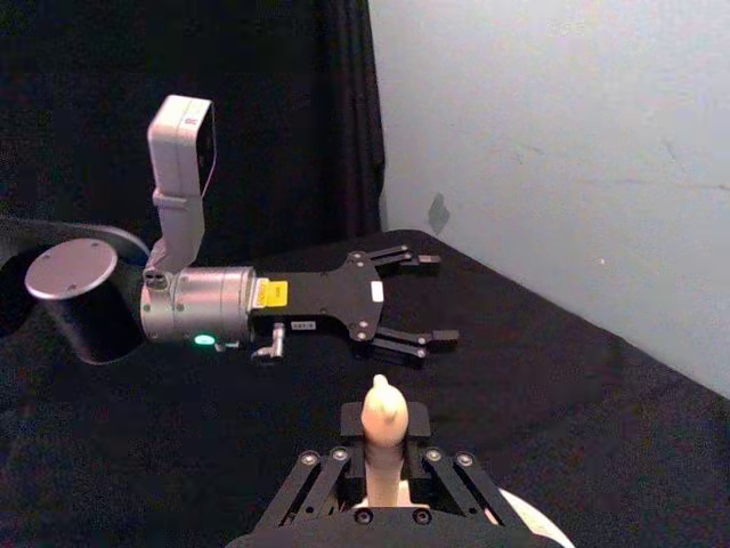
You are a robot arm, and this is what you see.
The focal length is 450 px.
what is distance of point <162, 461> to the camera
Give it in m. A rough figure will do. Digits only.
0.36

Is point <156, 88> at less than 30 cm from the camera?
no

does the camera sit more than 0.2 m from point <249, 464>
yes

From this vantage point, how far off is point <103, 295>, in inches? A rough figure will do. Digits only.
12

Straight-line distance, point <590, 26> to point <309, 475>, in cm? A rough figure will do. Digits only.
50

